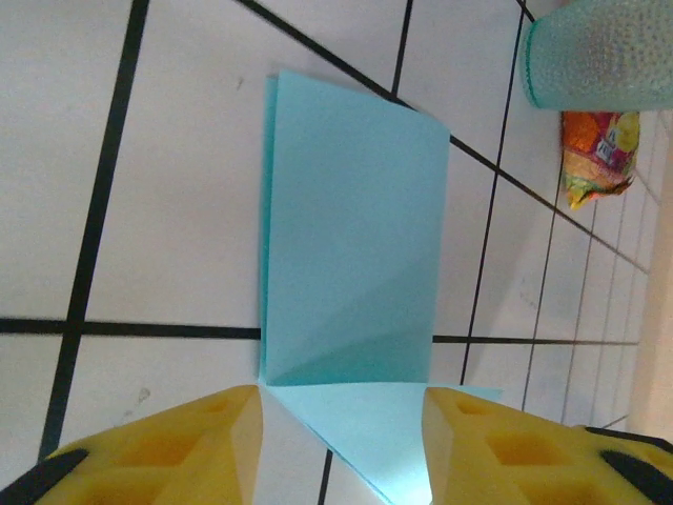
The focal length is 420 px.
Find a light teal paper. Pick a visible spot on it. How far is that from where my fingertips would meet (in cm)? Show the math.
Where the fingertips would meet: at (340, 406), depth ≈ 9.4 cm
Light teal paper: at (353, 184), depth ≈ 16.3 cm
Ahead = object depth - fingertip depth = 16.3 - 9.4 = 6.9 cm
Right of the fingertips ≈ 0.6 cm
Down from the fingertips ≈ -6.2 cm
Distance = √(ahead² + right² + down²) = √(6.9² + 0.6² + (-6.2)²) = 9.3 cm
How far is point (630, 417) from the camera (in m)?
0.589
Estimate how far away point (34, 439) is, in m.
0.098
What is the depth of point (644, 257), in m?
0.552
